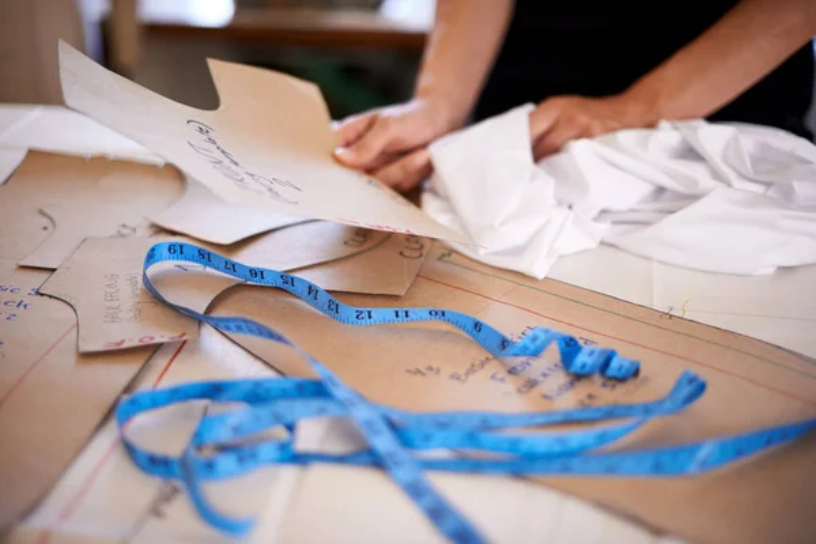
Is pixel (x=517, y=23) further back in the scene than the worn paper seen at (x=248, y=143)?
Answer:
yes
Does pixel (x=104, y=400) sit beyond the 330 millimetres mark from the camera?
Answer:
yes
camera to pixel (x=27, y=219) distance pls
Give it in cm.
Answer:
That's 72.6 centimetres.
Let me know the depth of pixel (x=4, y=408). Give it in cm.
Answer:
Maybe 55.0 centimetres.
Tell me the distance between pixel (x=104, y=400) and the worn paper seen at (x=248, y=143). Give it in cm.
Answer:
Close to 23.0 centimetres.
